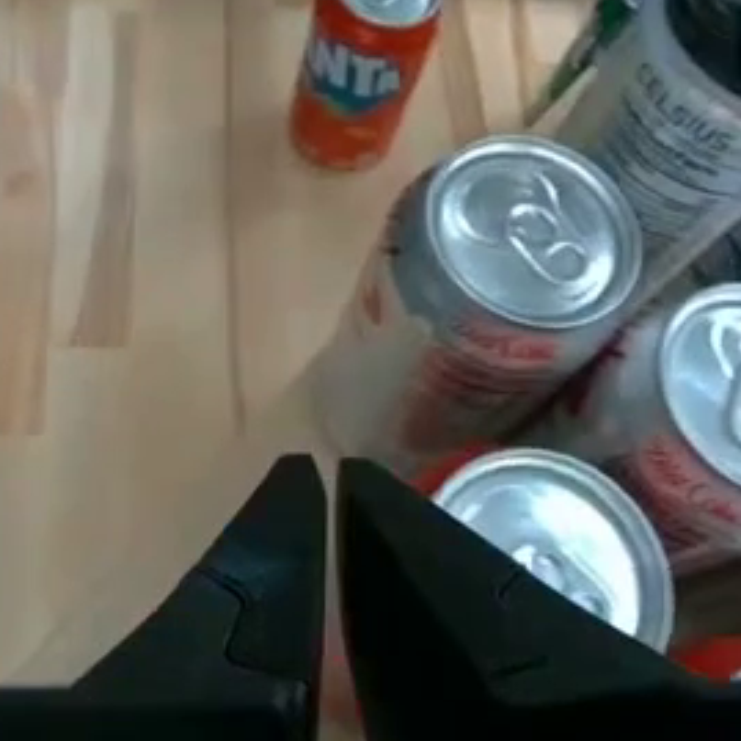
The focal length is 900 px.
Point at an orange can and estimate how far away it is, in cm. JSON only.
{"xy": [364, 23], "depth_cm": 43.2}
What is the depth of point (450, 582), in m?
0.073
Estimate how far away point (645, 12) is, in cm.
21.3
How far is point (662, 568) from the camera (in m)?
0.184
